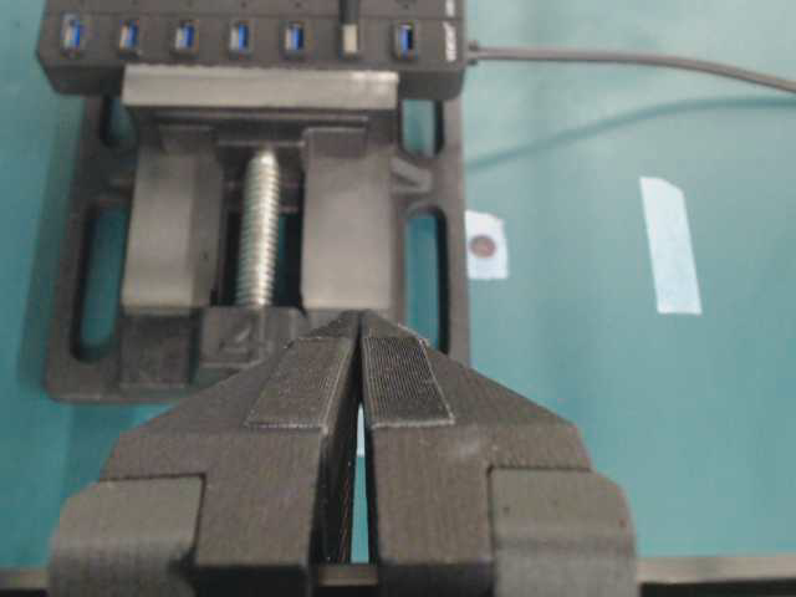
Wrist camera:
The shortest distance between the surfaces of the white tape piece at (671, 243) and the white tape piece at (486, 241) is 59mm.
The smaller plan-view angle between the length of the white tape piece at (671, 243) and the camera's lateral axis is 89°.
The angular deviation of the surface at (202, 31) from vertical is 88°.
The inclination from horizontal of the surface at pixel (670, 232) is 0°.
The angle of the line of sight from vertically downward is 21°.
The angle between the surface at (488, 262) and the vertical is 89°.
